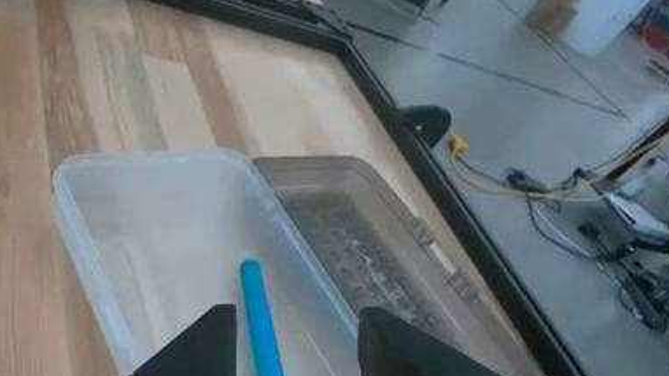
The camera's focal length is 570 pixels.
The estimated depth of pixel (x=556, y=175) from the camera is 356 centimetres.
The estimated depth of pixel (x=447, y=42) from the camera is 450 centimetres.
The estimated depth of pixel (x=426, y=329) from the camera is 41 centimetres.
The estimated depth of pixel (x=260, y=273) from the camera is 34 centimetres.
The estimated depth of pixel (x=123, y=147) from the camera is 39 centimetres.
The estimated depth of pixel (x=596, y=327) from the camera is 254 centimetres.
